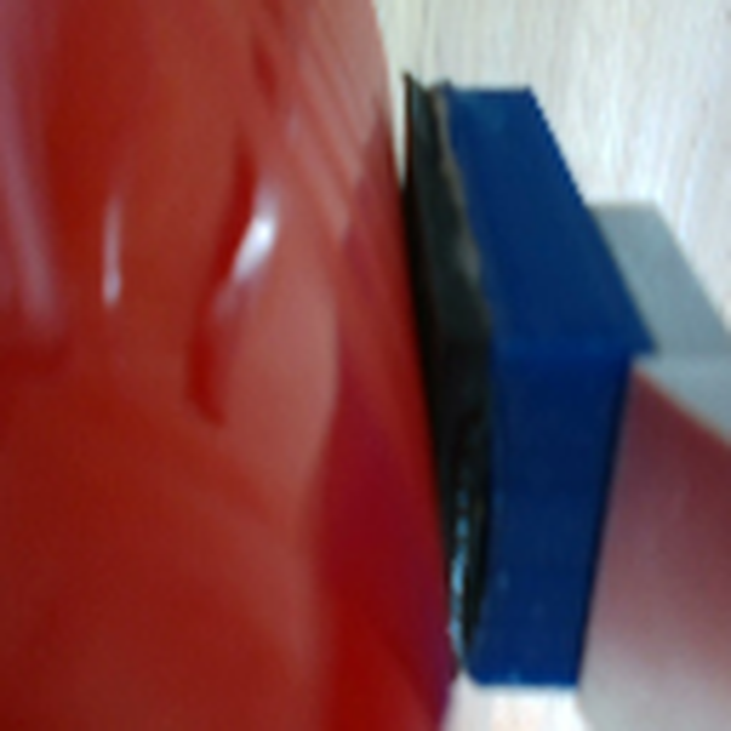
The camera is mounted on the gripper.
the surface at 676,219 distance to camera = 36.0 centimeters
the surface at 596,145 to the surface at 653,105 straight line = 2.9 centimeters
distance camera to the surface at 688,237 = 36.1 centimeters
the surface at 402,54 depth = 34.9 centimeters
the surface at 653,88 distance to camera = 34.0 centimeters
